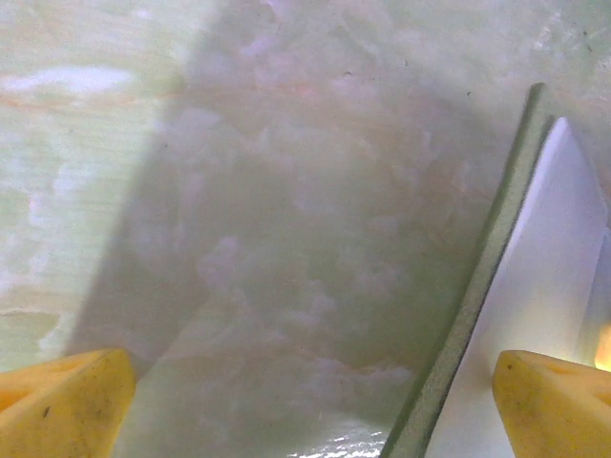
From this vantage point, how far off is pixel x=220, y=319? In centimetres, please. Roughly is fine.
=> 10 centimetres
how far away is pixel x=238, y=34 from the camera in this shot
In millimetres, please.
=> 116 millimetres
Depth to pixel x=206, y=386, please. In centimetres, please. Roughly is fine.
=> 10 centimetres
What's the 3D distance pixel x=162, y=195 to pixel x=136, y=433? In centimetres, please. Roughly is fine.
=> 6 centimetres
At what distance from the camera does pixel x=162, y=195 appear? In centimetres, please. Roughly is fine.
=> 10 centimetres
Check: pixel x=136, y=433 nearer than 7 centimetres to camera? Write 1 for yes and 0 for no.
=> 0
